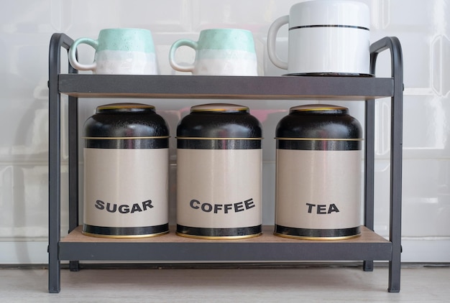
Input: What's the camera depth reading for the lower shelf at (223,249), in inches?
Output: 45.9
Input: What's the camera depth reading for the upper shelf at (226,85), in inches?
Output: 45.2
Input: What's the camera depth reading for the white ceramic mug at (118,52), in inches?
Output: 46.1
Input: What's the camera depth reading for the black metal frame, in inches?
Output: 45.2
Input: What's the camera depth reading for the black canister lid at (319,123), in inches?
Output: 46.7
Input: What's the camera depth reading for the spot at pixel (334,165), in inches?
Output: 46.8
